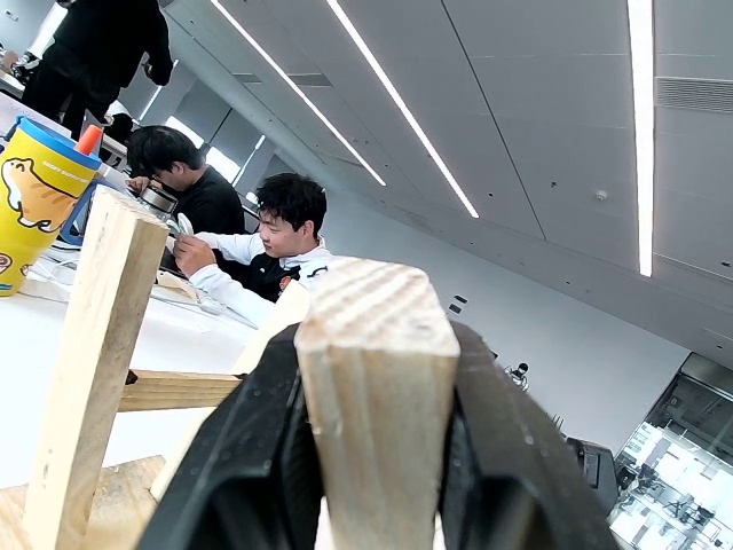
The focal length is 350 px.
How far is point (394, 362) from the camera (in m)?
0.059
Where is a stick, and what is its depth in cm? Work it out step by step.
Position in the image: (375, 340)
Endpoints: (307, 404), (450, 404)
Size in pixels = 450 - 307 = 143 px
Physical size ≈ 2.5 cm
Depth = focal length * physical size / size in pixels = 350 * 2.5 / 143 = 6.1 cm
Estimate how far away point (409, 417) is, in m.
0.062
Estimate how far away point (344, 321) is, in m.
0.065
